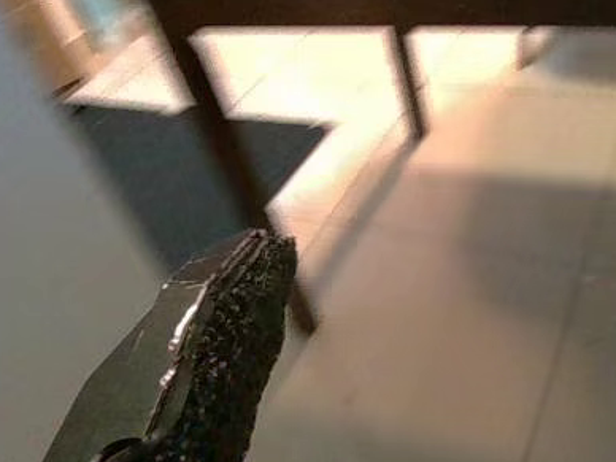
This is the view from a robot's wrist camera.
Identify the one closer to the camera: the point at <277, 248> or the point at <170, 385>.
the point at <170, 385>

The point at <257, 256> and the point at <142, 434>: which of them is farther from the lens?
the point at <257, 256>

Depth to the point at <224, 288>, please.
around 8.9 cm

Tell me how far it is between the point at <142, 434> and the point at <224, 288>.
around 2.4 cm

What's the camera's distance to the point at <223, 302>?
around 8.7 cm

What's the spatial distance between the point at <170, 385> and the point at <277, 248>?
around 3.6 cm

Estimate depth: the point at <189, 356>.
around 7.8 cm

